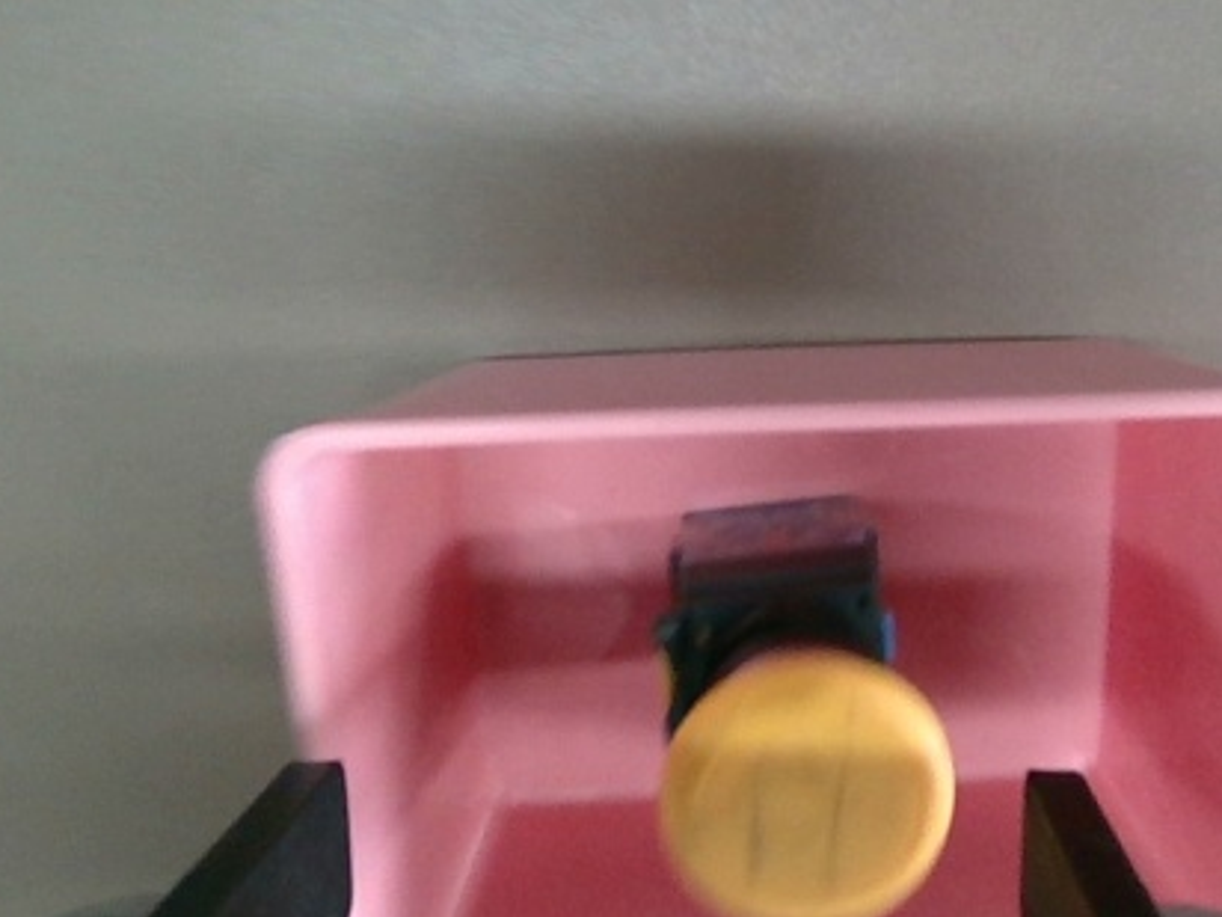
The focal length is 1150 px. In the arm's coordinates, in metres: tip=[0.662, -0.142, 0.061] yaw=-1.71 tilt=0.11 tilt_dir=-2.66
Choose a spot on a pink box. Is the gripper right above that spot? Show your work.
Pink box: pixel (1116, 526)
Spot straight below the gripper: (697, 799)
Offset right in the picture ≈ 0.084 m
Offset up in the picture ≈ 0.017 m
Picture right, in the arm's axes = (cos(yaw), sin(yaw)) = (cos(-1.71), sin(-1.71)) = (-0.139, -0.990)
Picture up, in the arm's axes = (-sin(yaw), cos(yaw)) = (0.990, -0.139)
Move = offset right × picture right + offset up × picture up = 0.084 × (-0.139, -0.990) + 0.017 × (0.990, -0.139) = (0.005, -0.086) m
New position = tip + move = (0.662, -0.142) + (0.005, -0.086) = (0.667, -0.228) m
Length of the move = √(0.005² + (-0.086)²) = 0.086 m
Lined up (within 0.02 m)? 0.086 ≥ 0.02, so no
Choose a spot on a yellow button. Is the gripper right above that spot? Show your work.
Yellow button: pixel (808, 784)
Spot straight below the gripper: (697, 799)
Offset right in the picture ≈ 0.015 m
Offset up in the picture ≈ 0.009 m
Picture right, in the arm's axes = (cos(yaw), sin(yaw)) = (cos(-1.71), sin(-1.71)) = (-0.139, -0.990)
Picture up, in the arm's axes = (-sin(yaw), cos(yaw)) = (0.990, -0.139)
Move = offset right × picture right + offset up × picture up = 0.015 × (-0.139, -0.990) + 0.009 × (0.990, -0.139) = (0.007, -0.016) m
New position = tip + move = (0.662, -0.142) + (0.007, -0.016) = (0.669, -0.158) m
Length of the move = √(0.007² + (-0.016)²) = 0.017 m
Lined up (within 0.02 m)? 0.017 < 0.02, so yes
